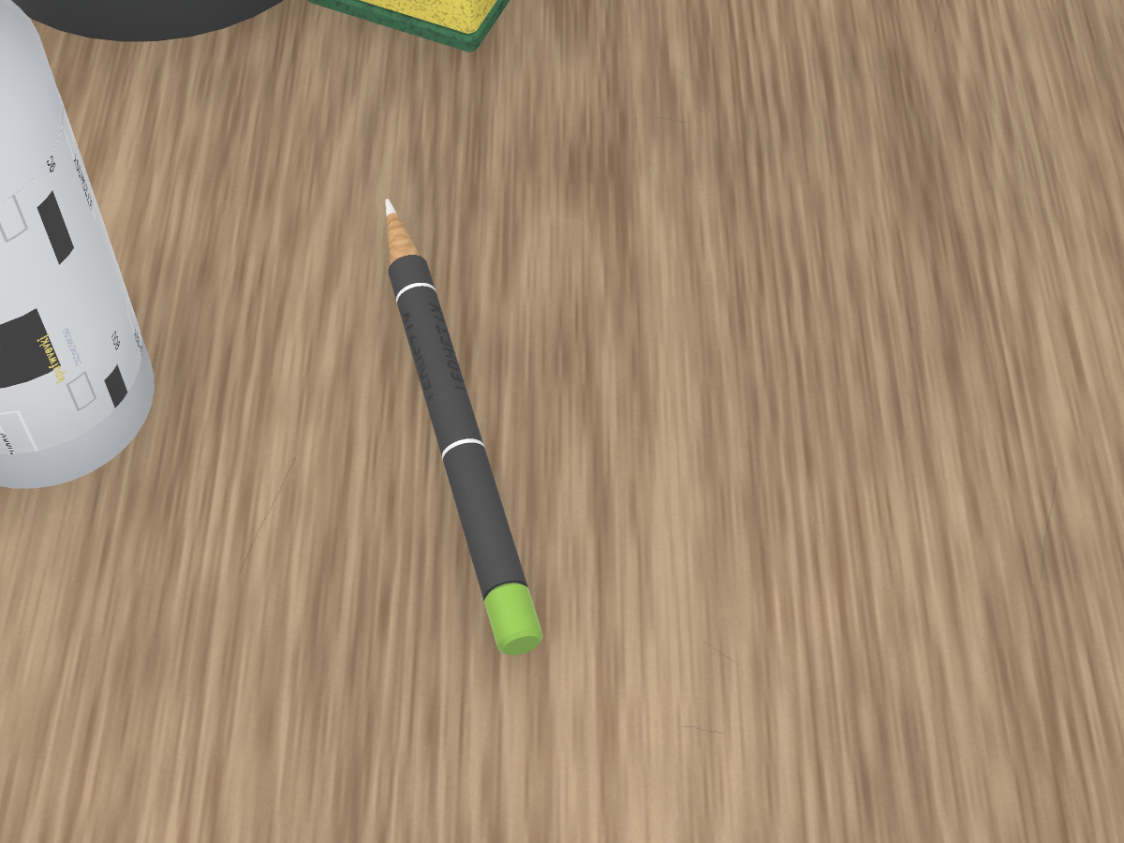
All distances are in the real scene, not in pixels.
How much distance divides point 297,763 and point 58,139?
13.7 centimetres

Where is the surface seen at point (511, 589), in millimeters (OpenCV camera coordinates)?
(-11, 37, 339)

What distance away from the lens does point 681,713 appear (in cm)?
33.5

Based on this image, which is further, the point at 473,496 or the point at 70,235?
the point at 473,496

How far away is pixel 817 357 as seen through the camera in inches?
15.33

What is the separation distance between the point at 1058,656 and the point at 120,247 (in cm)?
25.5

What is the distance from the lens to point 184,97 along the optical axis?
0.437m

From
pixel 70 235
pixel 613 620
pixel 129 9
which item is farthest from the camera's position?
pixel 129 9

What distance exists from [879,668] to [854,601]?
0.055ft

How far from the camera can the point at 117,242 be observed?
16.02 inches

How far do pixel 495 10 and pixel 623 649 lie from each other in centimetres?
20.6

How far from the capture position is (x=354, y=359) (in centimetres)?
38.7

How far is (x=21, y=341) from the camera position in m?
0.322

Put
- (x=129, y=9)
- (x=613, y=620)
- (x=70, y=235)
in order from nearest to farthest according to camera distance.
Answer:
(x=70, y=235) < (x=613, y=620) < (x=129, y=9)

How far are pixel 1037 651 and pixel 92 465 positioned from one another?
0.728ft

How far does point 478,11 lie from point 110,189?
0.114 metres

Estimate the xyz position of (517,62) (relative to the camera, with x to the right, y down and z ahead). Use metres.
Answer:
(-0.013, -0.104, 0.448)

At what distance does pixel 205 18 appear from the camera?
1.471ft

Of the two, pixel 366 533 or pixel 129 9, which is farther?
pixel 129 9

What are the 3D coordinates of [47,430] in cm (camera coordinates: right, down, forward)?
(-11.6, 0.2, 34.7)

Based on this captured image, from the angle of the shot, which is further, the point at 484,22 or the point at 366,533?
the point at 484,22

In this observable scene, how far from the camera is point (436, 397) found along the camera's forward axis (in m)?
0.369

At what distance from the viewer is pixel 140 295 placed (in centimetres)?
39.7
